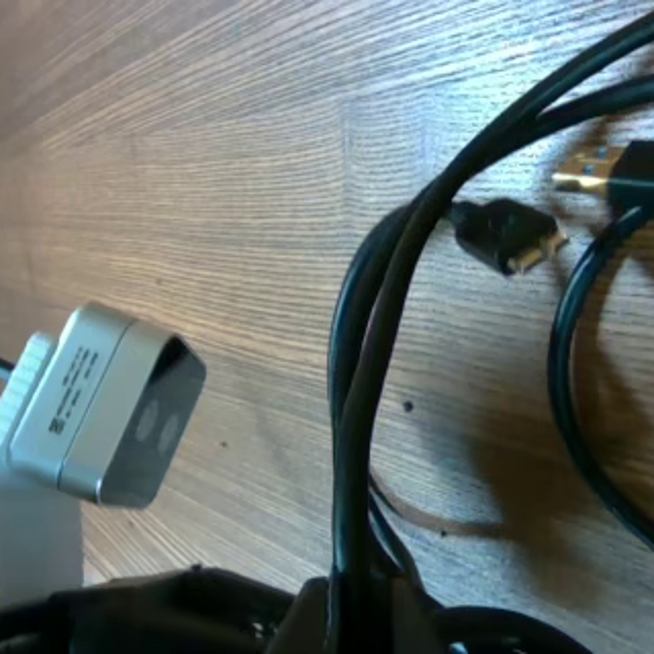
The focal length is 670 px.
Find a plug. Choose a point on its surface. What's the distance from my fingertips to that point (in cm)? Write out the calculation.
Where the fingertips would meet: at (361, 609), depth: about 9.5 cm
Plug: at (507, 234), depth: about 16.0 cm
Ahead = object depth - fingertip depth = 16.0 - 9.5 = 6.5 cm
Right of the fingertips: about 3.5 cm
Down from the fingertips: about -6.7 cm
Distance = sqrt(ahead^2 + right^2 + down^2) = sqrt(6.5^2 + 3.5^2 + (-6.7)^2) = 10.0 cm
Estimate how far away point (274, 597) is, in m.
0.19
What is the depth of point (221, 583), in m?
0.19
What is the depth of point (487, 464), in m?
0.20
